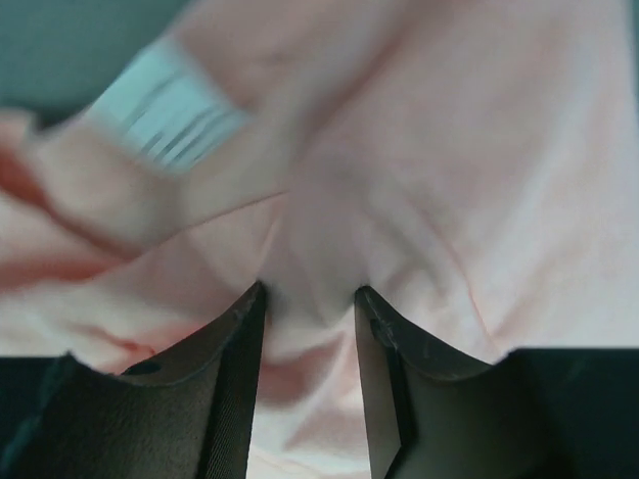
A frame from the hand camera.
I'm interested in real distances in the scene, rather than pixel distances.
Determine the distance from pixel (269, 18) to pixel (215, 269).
Approx. 82 mm
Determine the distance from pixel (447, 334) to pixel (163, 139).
Approx. 124 mm
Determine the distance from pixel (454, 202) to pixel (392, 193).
Approx. 23 mm
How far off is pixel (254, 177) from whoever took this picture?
Approx. 134 mm
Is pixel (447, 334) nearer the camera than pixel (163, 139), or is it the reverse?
Pixel (163, 139)
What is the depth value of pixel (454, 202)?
Approx. 138 mm
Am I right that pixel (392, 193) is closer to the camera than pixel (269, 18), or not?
No
